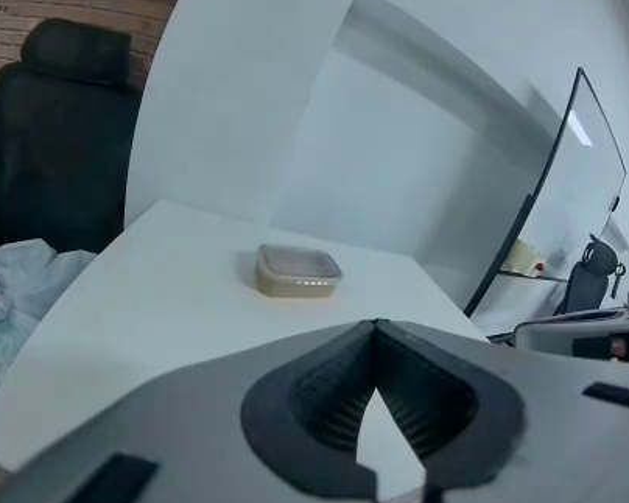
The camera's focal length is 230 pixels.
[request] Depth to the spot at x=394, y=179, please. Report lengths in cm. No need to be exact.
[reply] 82 cm
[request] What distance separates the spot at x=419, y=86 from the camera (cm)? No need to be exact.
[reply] 65 cm
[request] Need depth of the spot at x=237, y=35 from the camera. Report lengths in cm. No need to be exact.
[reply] 41 cm
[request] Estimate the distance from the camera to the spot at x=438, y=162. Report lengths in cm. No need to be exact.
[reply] 81 cm
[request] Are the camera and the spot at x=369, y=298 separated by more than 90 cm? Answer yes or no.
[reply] No
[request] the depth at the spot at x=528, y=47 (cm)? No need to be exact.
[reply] 44 cm
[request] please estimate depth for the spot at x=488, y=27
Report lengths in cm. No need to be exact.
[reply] 42 cm
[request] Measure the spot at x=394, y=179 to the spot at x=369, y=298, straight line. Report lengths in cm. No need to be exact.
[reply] 52 cm
